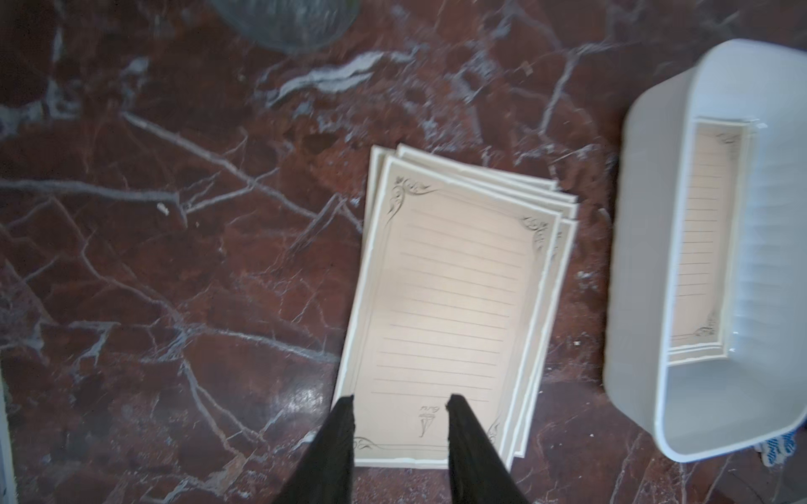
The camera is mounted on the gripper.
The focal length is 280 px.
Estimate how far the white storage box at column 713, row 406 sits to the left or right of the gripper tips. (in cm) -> Approximately 35.9 cm right.
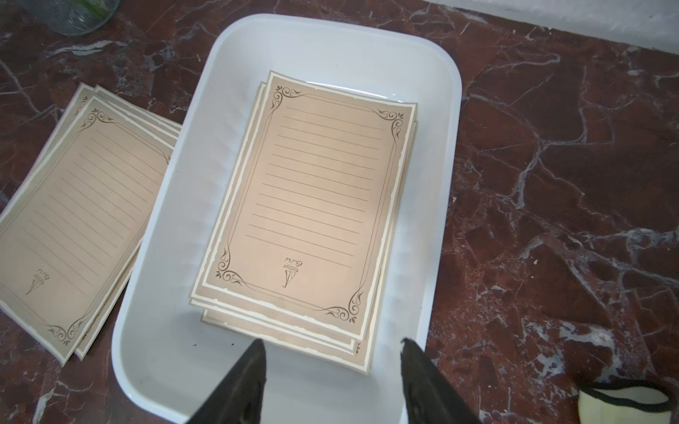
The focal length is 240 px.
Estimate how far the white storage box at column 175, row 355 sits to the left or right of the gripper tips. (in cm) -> Approximately 15.5 cm left.
